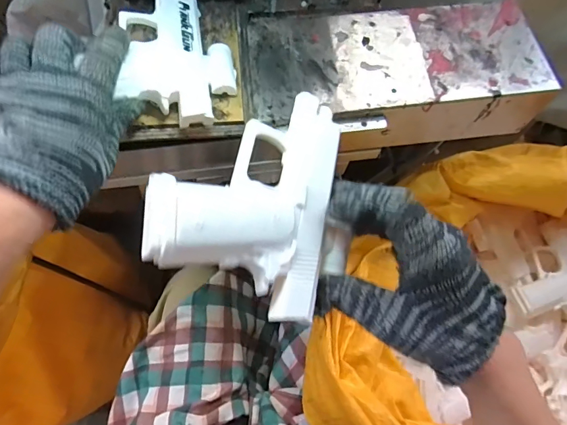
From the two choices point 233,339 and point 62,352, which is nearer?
point 233,339

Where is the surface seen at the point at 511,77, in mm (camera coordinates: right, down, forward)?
(197, -117, 369)

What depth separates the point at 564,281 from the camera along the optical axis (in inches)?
22.80

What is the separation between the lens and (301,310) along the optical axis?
231 millimetres

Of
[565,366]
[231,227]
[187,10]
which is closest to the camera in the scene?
[231,227]

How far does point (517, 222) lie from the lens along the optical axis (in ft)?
2.082

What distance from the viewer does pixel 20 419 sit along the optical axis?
0.661 m

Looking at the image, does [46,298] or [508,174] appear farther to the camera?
[46,298]

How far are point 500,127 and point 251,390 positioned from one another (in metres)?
0.416

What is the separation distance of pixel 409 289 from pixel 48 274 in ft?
2.113

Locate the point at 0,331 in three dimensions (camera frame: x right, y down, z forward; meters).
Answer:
(-0.346, 0.146, 0.480)

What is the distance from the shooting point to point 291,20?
1.246 feet

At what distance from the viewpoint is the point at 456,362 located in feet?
0.761

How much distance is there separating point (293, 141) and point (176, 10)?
0.164m

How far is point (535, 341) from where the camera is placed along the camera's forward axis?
586 millimetres

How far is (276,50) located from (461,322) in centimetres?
26.4

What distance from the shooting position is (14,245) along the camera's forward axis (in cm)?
21.5

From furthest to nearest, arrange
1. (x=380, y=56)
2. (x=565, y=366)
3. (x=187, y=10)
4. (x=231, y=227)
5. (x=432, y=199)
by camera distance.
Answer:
1. (x=565, y=366)
2. (x=432, y=199)
3. (x=380, y=56)
4. (x=187, y=10)
5. (x=231, y=227)

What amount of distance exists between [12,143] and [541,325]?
66.3 centimetres

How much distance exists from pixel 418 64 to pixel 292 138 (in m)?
0.172

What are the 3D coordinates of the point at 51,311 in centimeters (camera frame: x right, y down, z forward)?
(-40.1, 17.1, 68.2)

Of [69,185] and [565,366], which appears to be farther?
[565,366]

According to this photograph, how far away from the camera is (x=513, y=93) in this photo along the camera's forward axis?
0.363 metres
